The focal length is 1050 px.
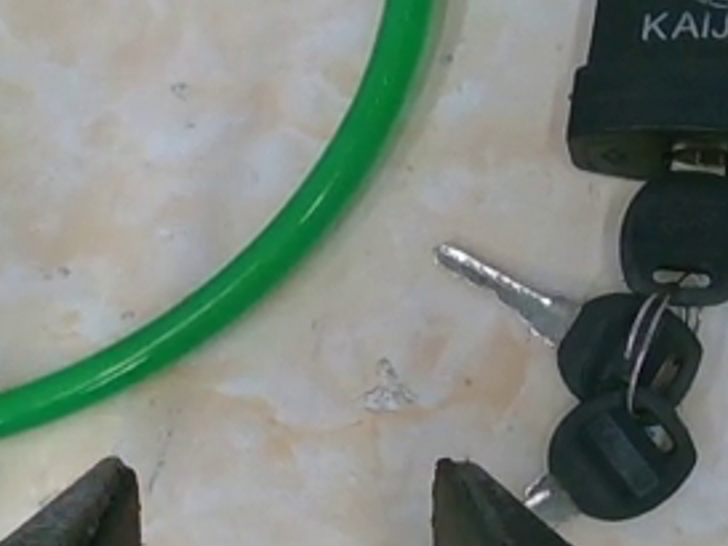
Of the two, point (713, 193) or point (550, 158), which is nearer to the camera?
point (713, 193)

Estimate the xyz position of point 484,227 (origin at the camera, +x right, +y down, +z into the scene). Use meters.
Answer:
(0.028, -0.010, 0.245)

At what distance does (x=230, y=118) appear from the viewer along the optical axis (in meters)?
0.27

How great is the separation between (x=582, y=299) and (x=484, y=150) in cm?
4.3

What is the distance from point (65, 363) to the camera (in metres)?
0.26

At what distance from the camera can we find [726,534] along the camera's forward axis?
21.9 cm

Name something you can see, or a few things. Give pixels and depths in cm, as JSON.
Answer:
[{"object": "black padlock", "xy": [718, 51], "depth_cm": 21.6}]

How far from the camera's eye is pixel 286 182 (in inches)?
10.17

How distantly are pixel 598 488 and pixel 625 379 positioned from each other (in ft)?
0.08

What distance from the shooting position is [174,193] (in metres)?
0.26

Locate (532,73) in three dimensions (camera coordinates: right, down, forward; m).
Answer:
(0.039, -0.047, 0.252)

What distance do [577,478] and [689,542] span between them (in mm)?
28

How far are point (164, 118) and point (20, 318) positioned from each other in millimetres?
63

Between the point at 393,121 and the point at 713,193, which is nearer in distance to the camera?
the point at 713,193

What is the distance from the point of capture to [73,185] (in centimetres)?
27.1

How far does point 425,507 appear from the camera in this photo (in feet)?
0.76

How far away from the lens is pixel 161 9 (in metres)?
0.28

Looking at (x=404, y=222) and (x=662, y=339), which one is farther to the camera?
(x=404, y=222)
